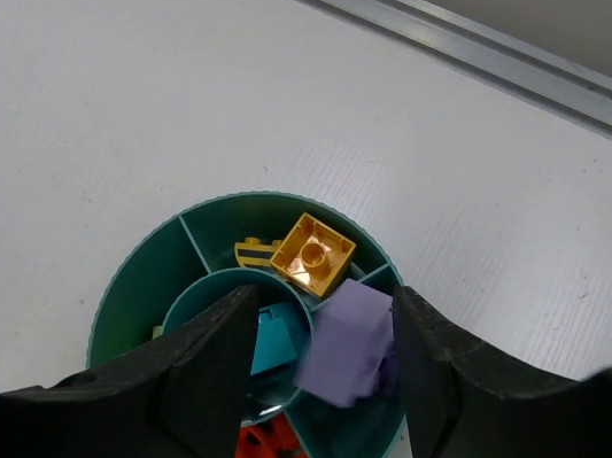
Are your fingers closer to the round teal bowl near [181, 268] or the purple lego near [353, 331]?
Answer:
the purple lego
